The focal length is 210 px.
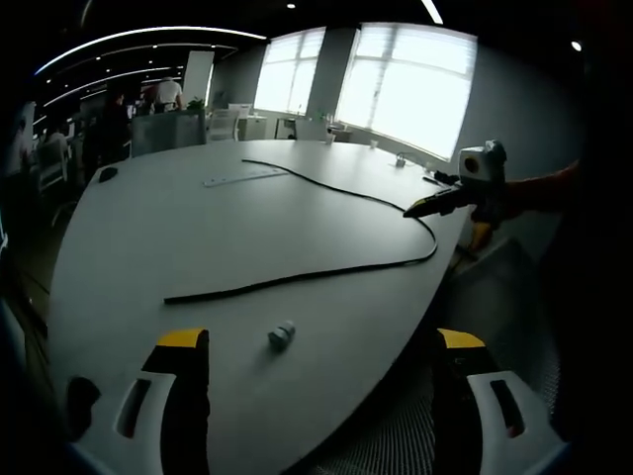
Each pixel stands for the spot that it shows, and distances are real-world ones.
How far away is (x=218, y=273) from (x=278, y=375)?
0.170 meters

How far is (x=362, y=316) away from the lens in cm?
27.4

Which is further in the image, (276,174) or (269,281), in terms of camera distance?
(276,174)

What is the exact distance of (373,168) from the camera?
1.075 metres

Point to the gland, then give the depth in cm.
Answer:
[282, 334], 21.1 cm

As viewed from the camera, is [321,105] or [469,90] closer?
[469,90]

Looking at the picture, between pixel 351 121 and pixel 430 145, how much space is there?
1.264 m

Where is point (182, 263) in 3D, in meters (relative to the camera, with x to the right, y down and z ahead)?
(-0.214, 0.036, 0.274)

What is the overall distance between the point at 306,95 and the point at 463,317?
3.977 meters

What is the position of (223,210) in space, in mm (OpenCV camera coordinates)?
(-213, -67, 423)

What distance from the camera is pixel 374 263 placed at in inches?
14.83

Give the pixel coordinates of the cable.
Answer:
(296, 276)

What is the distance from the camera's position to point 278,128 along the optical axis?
3.357 m

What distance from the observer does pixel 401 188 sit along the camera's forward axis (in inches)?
34.16

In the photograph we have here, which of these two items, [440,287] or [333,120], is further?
[333,120]

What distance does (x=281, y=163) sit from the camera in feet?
2.581

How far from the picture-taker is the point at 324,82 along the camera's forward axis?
2.759 meters

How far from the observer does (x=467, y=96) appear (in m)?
1.512

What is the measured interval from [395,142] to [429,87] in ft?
3.005
